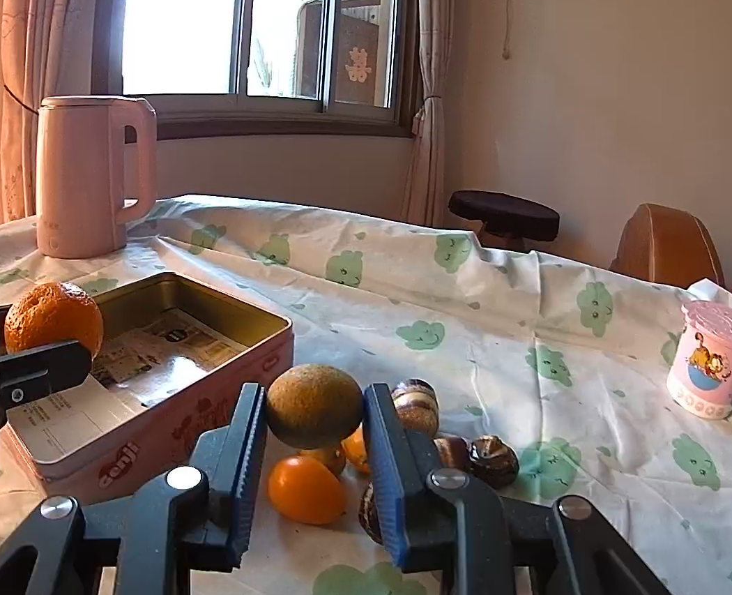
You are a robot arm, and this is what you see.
Depth of the surface at (525, 204) minus depth of the surface at (627, 286) in feet?
5.5 feet.

Depth of the surface at (132, 24) minus depth of the surface at (212, 384) in feet?
2.6 feet.

i need the depth for the surface at (509, 100)
Answer in feet.
7.4 feet.

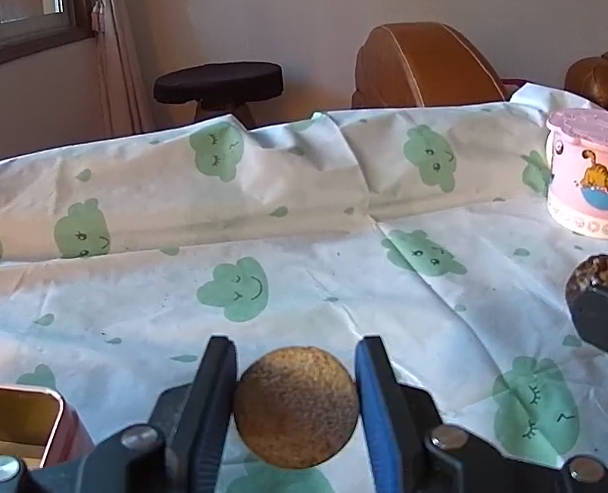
Depth of the surface at (307, 152) minus depth of the surface at (376, 426) in feet?
0.9 feet.

Depth of the surface at (11, 48) minus depth of the surface at (562, 413) in feet?
3.9 feet.

i need the depth for the surface at (249, 59)
Answer in feet.
7.5 feet.

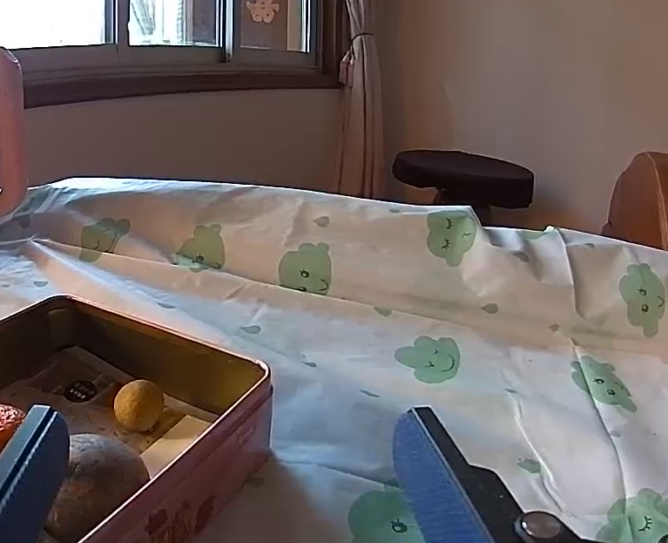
Depth of the surface at (237, 55) minus depth of the surface at (188, 110) in feet?
0.8 feet.

i need the depth for the surface at (567, 489)
Answer in feet.
0.8 feet.

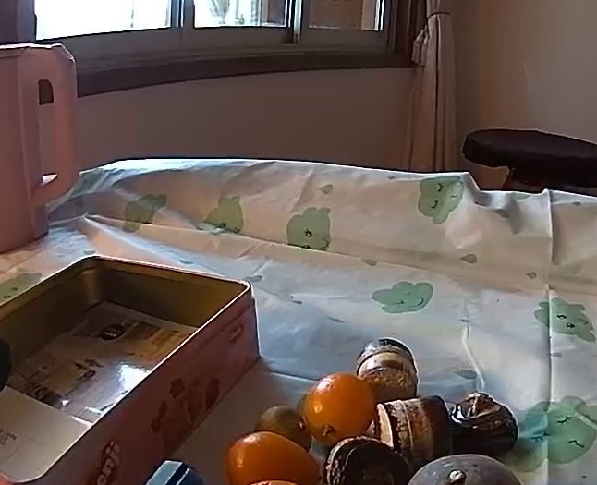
Depth of the surface at (113, 196) minus depth of the surface at (21, 447) in feet?
1.1 feet.

i need the depth for the surface at (371, 69)
Answer in feet.
7.3 feet.

